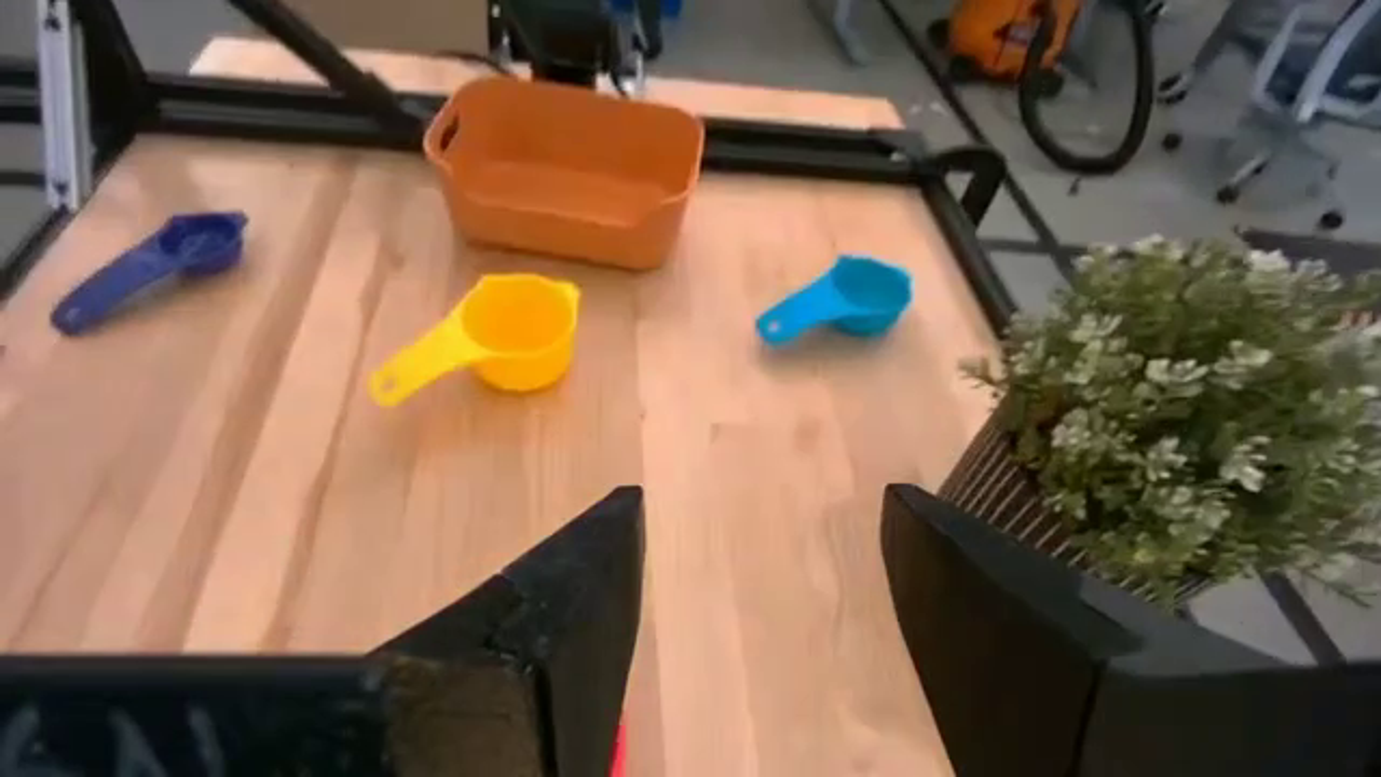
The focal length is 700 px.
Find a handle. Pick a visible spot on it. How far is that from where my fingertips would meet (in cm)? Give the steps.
Where the fingertips would meet: at (765, 509), depth ≈ 10.9 cm
Handle: at (443, 352), depth ≈ 42.2 cm
Ahead = object depth − fingertip depth = 42.2 − 10.9 = 31.3 cm
Right of the fingertips ≈ -16.4 cm
Down from the fingertips ≈ -4.1 cm
Straight-line distance = √(ahead² + right² + down²) = √(31.3² + (-16.4)² + (-4.1)²) = 35.6 cm
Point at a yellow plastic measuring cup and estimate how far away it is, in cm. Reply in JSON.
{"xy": [506, 335], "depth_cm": 47.0}
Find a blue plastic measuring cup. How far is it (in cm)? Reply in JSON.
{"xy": [855, 301], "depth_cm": 54.3}
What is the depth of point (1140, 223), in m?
2.269
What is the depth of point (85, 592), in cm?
34.4
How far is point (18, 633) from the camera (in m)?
0.329
